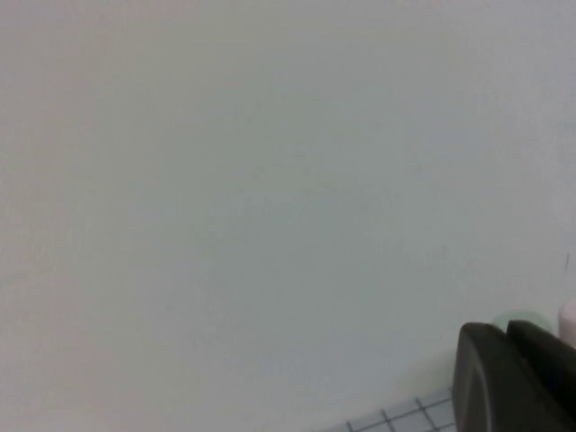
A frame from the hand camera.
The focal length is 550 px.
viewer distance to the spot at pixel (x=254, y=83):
57 cm
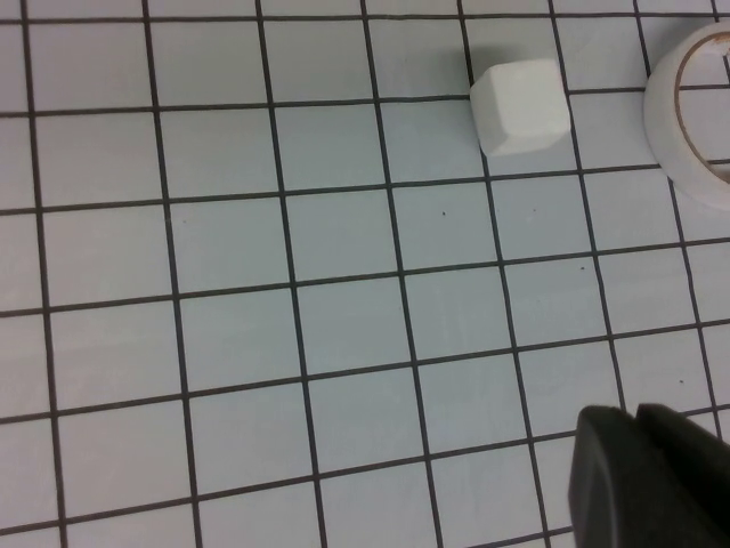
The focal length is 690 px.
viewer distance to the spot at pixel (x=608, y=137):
40 cm
